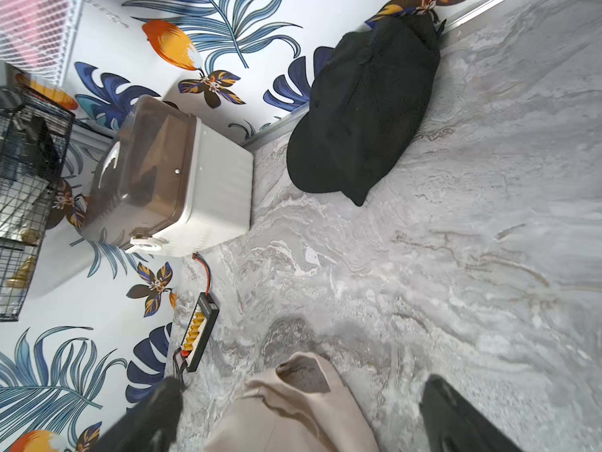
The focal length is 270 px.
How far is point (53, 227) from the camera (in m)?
0.580
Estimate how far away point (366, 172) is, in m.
0.314
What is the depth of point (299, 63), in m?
0.428
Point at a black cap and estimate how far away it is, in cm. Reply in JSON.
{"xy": [370, 92], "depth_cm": 28.5}
